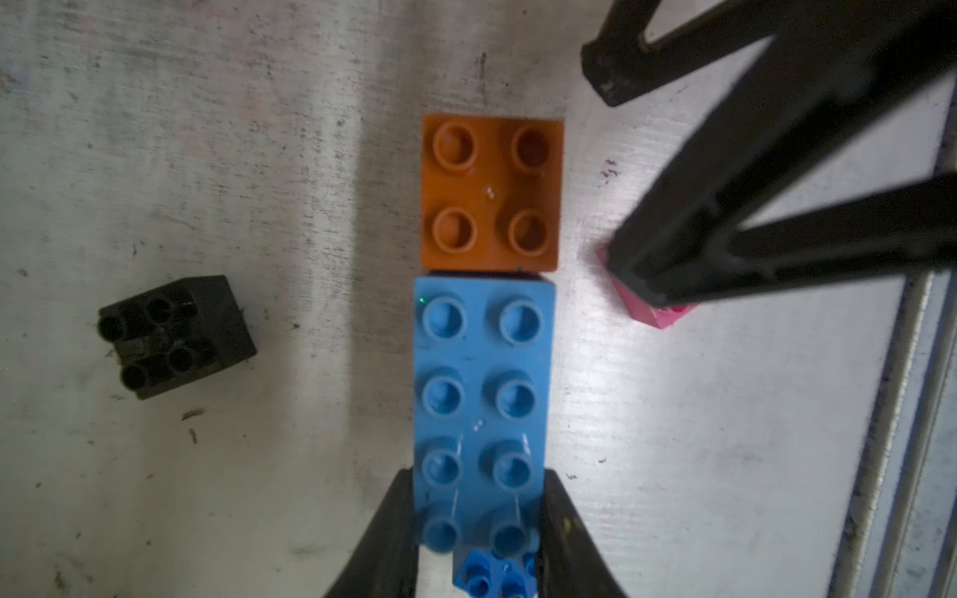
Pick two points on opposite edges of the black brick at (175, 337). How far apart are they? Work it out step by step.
Physical size ≈ 3.1 cm
Edges: (157, 287), (192, 381)
Size in the image = √((192 - 157)² + (381 - 287)²) = 100 px
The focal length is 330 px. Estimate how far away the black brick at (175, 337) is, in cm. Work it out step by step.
Depth = focal length × physical size / size in the image = 330 × 3.1 / 100 = 10.2 cm
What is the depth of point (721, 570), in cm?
15.4
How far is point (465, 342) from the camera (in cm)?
8.0
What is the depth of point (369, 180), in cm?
12.6
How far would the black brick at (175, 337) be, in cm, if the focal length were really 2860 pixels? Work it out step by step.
Depth = focal length × physical size / size in the image = 2860 × 3.1 / 100 = 88.7 cm
